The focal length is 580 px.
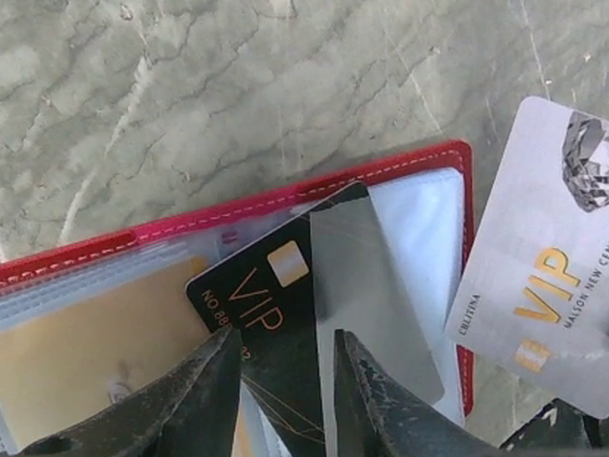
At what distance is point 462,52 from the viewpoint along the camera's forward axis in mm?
169

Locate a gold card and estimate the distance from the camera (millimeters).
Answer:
(83,359), 132 millimeters

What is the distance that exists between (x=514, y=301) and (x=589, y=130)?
54 mm

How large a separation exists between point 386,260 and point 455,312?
0.034m

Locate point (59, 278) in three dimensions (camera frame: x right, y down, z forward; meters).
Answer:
(-0.056, 0.011, 0.130)

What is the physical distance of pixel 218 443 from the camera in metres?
0.103

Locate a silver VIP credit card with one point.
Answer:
(605,249)

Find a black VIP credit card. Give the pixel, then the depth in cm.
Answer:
[266, 293], 14.9 cm

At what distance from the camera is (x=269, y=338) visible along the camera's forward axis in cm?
15.3

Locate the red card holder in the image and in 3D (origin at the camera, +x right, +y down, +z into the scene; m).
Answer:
(16,268), at (-0.063, 0.009, 0.127)

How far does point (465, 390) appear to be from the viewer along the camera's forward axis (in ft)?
0.674

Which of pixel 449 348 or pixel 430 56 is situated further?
pixel 449 348

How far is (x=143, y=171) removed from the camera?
0.449 ft

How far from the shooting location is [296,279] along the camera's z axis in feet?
0.498

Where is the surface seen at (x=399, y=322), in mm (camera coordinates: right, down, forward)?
(29, 29, 173)

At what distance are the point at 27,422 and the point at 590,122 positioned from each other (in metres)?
0.145

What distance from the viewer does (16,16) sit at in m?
0.118

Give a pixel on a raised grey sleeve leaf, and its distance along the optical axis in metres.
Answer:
(377, 293), 0.166 metres

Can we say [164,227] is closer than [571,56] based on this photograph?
Yes

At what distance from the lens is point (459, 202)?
0.171 metres

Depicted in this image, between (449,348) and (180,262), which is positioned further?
(449,348)

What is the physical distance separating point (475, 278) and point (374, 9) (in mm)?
80
